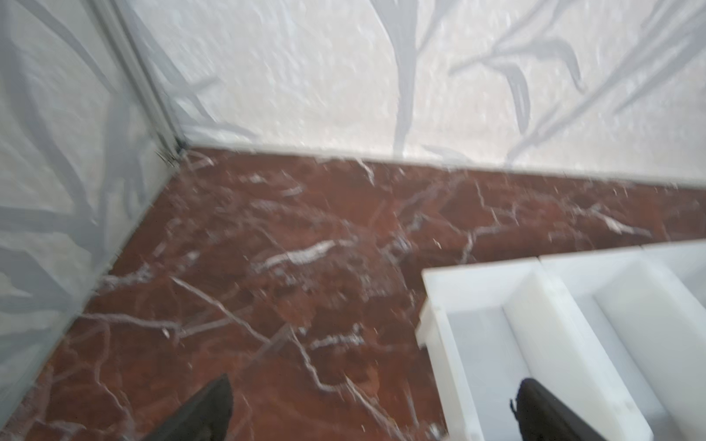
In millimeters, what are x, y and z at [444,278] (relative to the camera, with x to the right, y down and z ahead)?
(86, 51, 269)

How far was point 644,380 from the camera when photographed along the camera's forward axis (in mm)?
280

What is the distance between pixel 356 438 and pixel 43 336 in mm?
375

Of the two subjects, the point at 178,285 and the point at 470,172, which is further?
the point at 470,172

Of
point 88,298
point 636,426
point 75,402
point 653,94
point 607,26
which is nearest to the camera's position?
point 636,426

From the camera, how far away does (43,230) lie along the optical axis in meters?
0.358

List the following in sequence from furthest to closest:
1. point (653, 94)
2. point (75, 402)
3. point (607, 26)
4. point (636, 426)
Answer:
point (653, 94)
point (607, 26)
point (75, 402)
point (636, 426)

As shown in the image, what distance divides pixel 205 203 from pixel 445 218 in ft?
1.118

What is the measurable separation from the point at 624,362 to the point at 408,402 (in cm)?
23.8

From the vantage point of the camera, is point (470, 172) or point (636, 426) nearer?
point (636, 426)

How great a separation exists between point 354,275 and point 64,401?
28.5 cm

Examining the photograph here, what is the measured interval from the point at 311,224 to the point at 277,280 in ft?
0.289

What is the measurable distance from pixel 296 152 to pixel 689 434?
0.563 metres

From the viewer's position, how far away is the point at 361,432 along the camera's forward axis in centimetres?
25.9

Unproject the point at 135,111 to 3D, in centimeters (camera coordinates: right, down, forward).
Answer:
(-32.6, -15.3, 47.3)

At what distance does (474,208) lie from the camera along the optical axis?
434 millimetres

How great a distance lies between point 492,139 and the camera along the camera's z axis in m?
0.501

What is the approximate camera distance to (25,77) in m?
0.335

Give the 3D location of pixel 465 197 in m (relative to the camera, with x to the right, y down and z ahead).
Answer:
(0.176, -0.033, 0.448)

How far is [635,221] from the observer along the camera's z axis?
1.386ft

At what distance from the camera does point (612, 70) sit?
0.412 meters

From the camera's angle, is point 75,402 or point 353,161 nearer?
point 75,402

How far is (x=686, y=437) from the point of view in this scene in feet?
0.815
